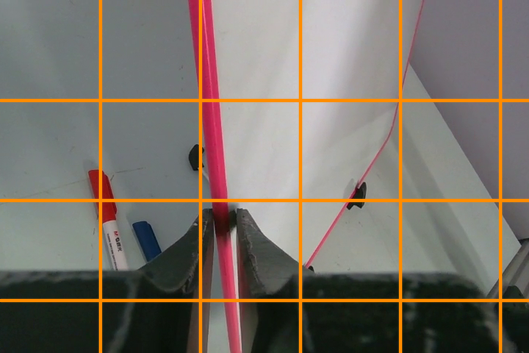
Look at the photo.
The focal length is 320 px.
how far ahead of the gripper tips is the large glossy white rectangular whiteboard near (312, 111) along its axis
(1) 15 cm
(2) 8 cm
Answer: 2
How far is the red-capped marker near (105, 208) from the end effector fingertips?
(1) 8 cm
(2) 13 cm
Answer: 2
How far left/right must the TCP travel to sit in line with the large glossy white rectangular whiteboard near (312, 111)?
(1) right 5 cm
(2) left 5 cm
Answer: 1
